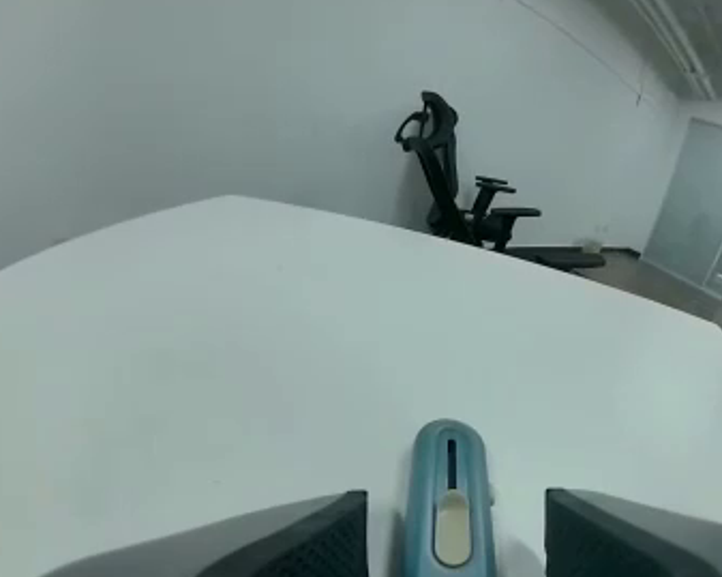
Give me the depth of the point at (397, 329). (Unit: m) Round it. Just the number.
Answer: 0.18
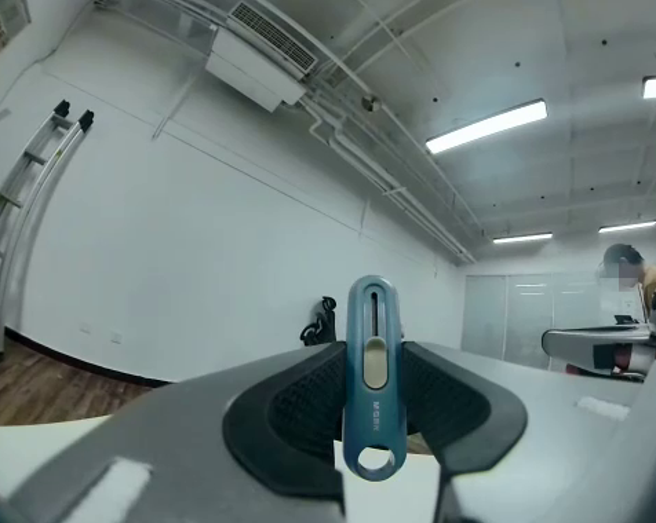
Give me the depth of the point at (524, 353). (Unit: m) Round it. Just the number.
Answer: 1.73
